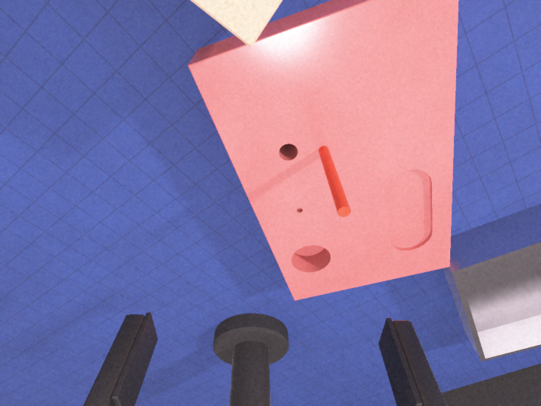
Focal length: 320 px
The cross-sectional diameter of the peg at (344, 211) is 0.006 m.
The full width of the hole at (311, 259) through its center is 0.032 m.
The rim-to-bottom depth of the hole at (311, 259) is 0.019 m.
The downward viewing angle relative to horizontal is 52 deg.
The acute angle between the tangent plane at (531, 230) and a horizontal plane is 90 deg.
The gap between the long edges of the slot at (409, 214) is 0.032 m.
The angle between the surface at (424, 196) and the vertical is 90 deg.
